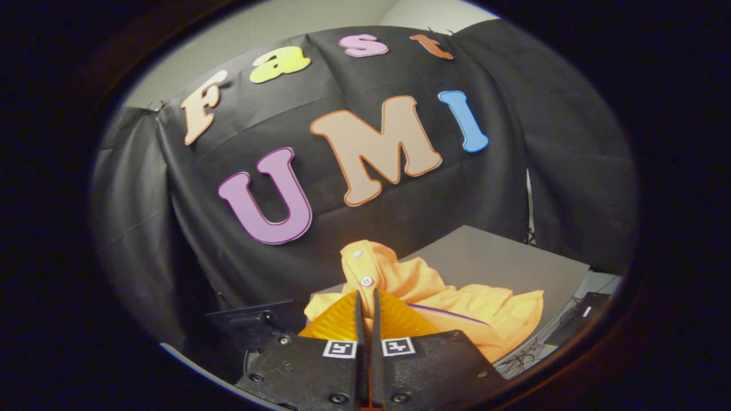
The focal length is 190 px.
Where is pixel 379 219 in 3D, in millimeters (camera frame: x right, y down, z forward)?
(26, 22, 558)

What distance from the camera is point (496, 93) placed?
1.772ft

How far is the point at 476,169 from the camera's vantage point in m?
0.59

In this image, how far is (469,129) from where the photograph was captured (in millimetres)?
550

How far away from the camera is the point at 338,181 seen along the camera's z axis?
506 millimetres

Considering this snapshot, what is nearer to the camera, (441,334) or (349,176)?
(441,334)

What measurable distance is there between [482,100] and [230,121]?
960 mm

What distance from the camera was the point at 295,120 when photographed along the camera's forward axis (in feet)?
1.45

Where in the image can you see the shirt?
[457,302]

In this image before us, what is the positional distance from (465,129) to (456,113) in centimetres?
7.5

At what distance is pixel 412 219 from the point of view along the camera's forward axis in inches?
22.81

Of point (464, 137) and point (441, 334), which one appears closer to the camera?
point (441, 334)

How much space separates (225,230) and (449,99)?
947mm

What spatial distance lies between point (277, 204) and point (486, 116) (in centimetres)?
86.4

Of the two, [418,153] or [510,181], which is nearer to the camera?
[418,153]

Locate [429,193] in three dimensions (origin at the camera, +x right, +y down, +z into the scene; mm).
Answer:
(185, -72, 569)

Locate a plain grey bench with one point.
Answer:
(514, 262)

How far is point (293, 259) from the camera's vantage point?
554mm

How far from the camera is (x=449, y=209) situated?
0.60 metres

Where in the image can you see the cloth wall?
(171, 228)
